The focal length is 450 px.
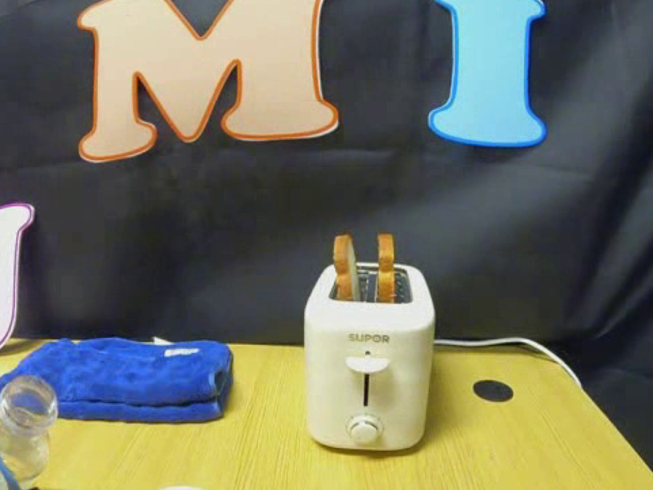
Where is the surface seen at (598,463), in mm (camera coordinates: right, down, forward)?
(298, 255, 351)

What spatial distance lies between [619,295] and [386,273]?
1.370 feet

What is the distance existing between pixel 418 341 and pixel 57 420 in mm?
481

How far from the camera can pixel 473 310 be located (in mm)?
634

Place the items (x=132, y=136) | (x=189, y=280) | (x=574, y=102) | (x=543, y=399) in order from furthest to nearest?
(x=189, y=280)
(x=132, y=136)
(x=574, y=102)
(x=543, y=399)

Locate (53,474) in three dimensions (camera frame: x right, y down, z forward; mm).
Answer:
(-317, 260, 352)

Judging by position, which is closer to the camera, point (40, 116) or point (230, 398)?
point (230, 398)

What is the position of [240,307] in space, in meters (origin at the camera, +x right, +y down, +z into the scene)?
(-0.140, 0.111, 0.696)

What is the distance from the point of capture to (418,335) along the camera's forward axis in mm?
383

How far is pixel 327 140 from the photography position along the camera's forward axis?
24.36 inches

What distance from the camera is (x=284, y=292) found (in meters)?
0.681

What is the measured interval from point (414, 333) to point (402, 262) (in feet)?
0.879

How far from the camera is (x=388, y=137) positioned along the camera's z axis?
0.611 metres

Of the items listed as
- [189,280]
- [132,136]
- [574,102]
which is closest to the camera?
[574,102]

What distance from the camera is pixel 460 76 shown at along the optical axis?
568 millimetres

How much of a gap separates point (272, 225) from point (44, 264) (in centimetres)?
44.6

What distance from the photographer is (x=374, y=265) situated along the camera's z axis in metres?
0.584

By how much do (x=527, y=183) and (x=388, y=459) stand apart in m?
0.465

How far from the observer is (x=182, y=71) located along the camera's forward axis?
57.3 cm

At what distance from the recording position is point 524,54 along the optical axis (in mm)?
544

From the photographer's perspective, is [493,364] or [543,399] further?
[493,364]

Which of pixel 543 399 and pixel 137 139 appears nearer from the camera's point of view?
pixel 543 399

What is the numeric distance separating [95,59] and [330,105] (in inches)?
14.99
